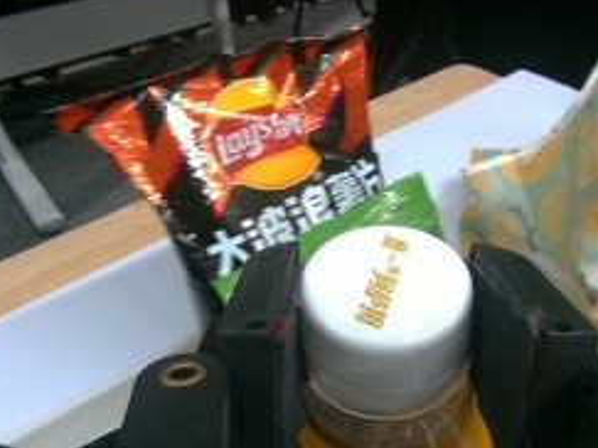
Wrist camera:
Operator: Give me the range from the camera to the white cap.
A: 0.045 meters
B: 0.200 meters
C: 0.095 meters
D: 0.021 meters
Robot: C
Operator: For my lab report, what is the width of the white cap?
A: 0.053 meters
B: 0.028 meters
Robot: B
